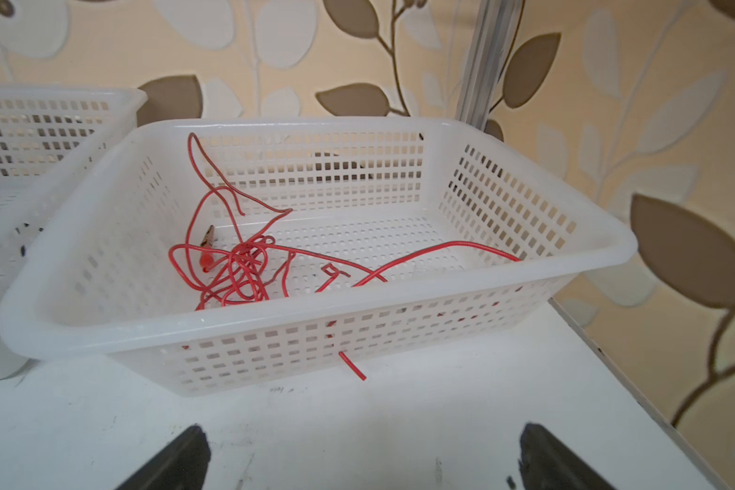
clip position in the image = x=206, y=261
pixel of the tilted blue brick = tilted blue brick not found
